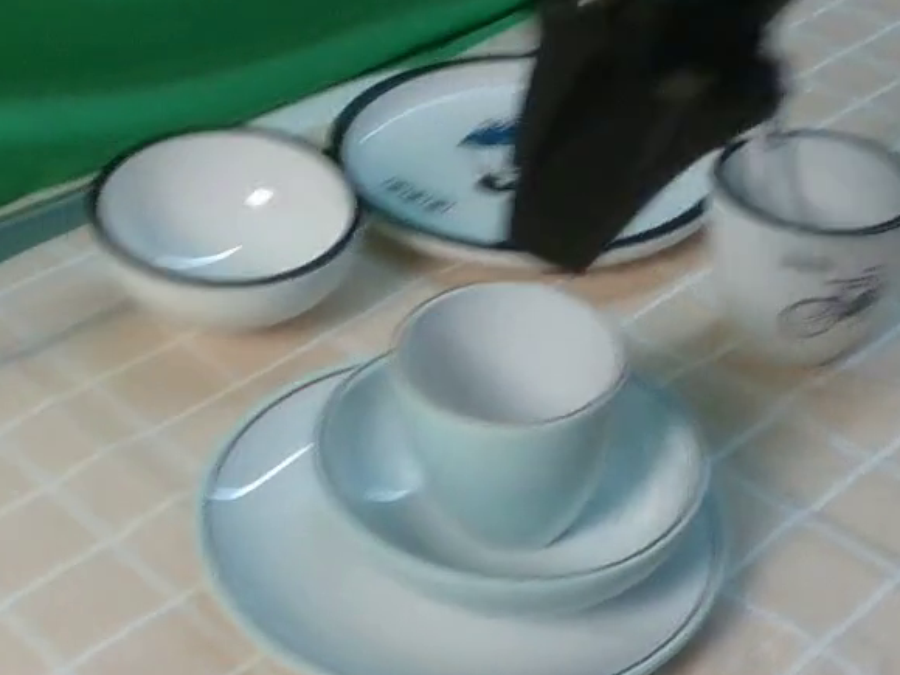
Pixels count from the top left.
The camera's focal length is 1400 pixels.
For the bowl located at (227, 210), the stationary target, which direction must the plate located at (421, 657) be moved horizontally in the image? left
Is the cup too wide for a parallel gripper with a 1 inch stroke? yep
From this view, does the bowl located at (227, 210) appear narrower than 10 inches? yep
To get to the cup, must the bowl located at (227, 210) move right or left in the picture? right
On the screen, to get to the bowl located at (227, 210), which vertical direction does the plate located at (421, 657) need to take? up
